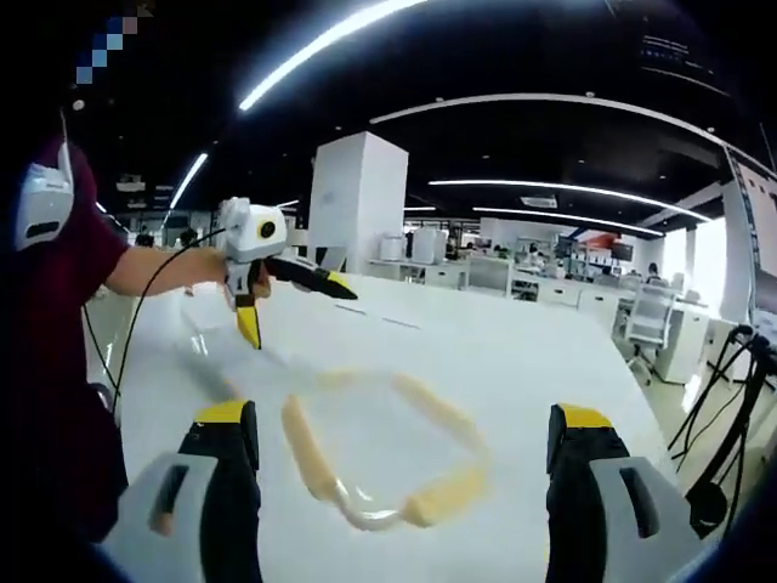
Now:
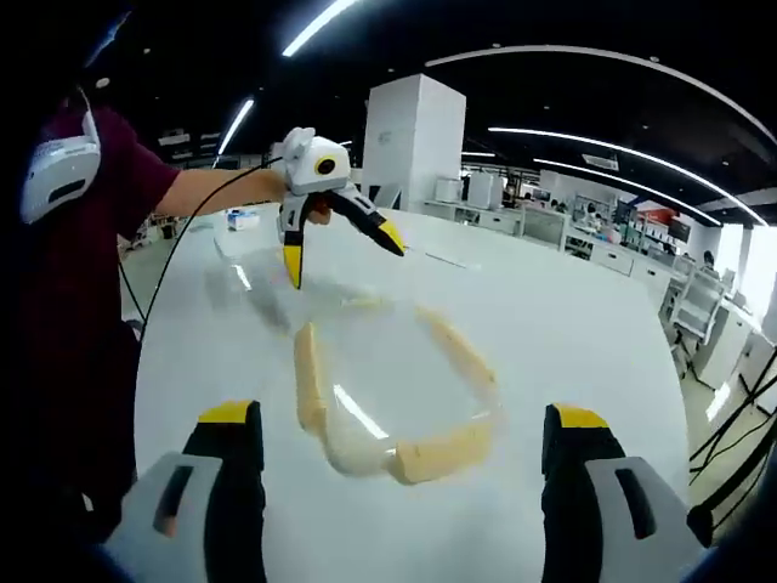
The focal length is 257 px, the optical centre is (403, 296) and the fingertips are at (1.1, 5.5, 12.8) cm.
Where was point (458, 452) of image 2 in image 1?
[463, 491]
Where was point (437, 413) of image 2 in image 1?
[432, 465]
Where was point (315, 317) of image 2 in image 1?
[295, 392]
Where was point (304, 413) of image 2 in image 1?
[313, 485]
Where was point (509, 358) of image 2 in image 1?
[481, 406]
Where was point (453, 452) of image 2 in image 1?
[459, 492]
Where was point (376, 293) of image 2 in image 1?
[346, 364]
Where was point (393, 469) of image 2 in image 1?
[410, 516]
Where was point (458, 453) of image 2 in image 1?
[463, 492]
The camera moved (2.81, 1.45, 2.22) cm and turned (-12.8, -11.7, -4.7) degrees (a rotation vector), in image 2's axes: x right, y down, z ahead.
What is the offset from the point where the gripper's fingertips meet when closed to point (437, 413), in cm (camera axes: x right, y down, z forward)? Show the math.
In image 1: (432, 465)
Lens distortion: large, but it mostly cancels out here
Corrected for the turn = (432, 465) rotated by (12.8, 11.7, 4.7) degrees = (470, 400)
Shift in x = 470 − 437 = 33 px
Pixels from centre = 470 − 403 = 67 px
Depth = (focal length × move right − pixels from centre × move ahead) / shift = (257 × 2.81 − 67 × 2.22) / 33 = (722.17 − 148.74) / 33 = 573.43 / 33 = 17.4 cm
Right of the camera ≈ 2.5 cm
Down from the camera ≈ 8.6 cm
Offset = (right, down, depth) − fingertips = (2.5, 8.6, 17.4) − (1.1, 5.5, 12.8) = (1.4, 3.1, 4.6) cm
Would the fingertips close on that exact spot? no
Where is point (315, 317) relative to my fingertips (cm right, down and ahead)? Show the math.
In image 1: (295, 392)
Lens distortion: too large to triangulate
Depth ≈ 29.8 cm
Right of the camera ≈ -10.8 cm
Down from the camera ≈ 2.6 cm
Offset = (right, down, depth) − fingertips = (-10.8, 2.6, 29.8) − (1.1, 5.5, 12.8) = (-11.9, -2.9, 17.0) cm
Would the fingertips close on that exact spot? no
